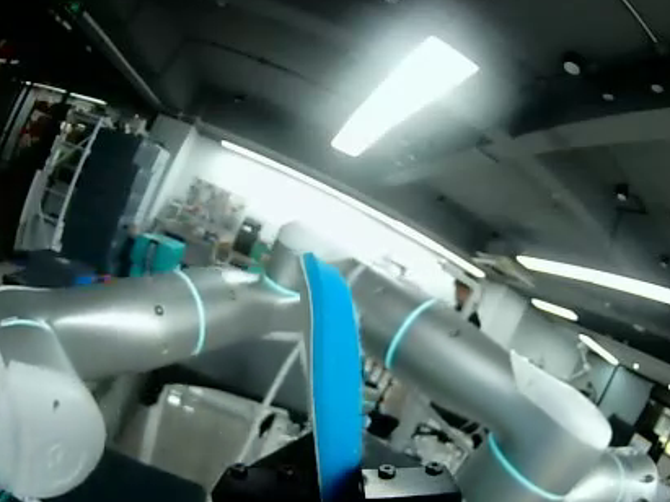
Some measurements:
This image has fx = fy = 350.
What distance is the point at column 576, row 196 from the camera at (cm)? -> 275.9 centimetres
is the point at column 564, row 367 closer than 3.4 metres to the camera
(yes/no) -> No
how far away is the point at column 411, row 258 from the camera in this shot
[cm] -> 530.2 centimetres
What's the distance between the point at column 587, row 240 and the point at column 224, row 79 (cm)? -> 520.1 centimetres
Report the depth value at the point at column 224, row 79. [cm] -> 440.8 centimetres
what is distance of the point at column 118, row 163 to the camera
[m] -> 1.513 metres
